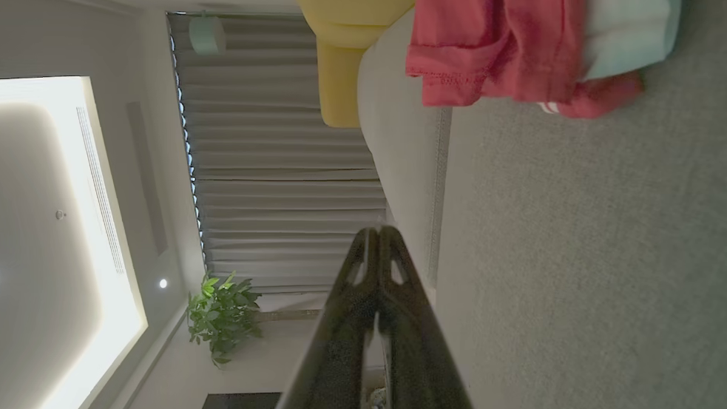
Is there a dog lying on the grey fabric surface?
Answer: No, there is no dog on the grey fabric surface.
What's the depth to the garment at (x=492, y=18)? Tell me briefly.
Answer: Somewhere near 0.17 m.
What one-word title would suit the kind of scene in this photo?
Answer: Laundry
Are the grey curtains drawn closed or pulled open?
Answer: Drawn closed
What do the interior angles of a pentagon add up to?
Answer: The interior angles of a pentagon add up to 540 degrees.
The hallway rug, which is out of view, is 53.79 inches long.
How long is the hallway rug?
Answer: 53.79 inches
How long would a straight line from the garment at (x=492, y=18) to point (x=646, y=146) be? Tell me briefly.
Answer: ~0.09 m
